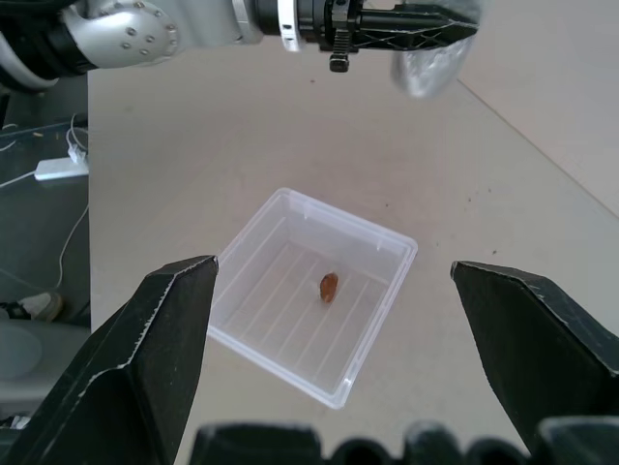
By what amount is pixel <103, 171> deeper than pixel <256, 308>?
Approx. 7.1 centimeters.

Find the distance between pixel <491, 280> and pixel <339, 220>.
Approx. 18.0 centimeters.

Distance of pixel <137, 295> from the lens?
Approx. 7.0 centimeters.

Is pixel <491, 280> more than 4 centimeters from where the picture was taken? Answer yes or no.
Yes.

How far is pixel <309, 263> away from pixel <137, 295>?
Approx. 22.2 centimeters.

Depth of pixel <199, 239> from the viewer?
Approx. 29.8 centimeters.

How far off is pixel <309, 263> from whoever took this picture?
Approx. 29.0 centimeters.

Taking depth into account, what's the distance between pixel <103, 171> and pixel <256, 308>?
Approx. 19.5 centimeters.

